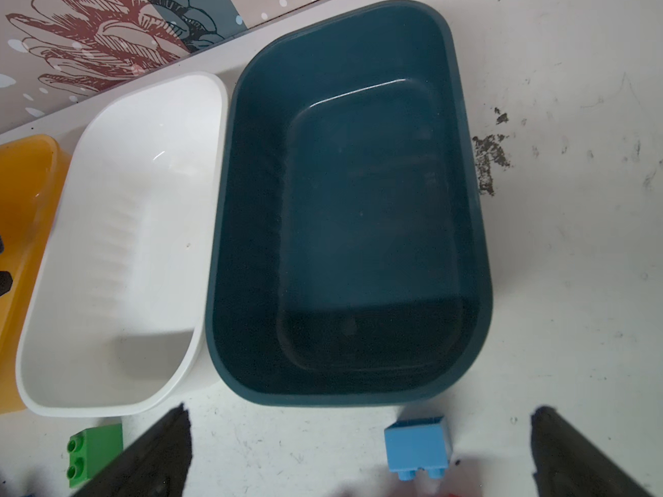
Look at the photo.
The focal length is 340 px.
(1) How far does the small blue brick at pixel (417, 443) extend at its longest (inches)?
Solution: 1.3 inches
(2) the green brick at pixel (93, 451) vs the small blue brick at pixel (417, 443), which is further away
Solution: The green brick
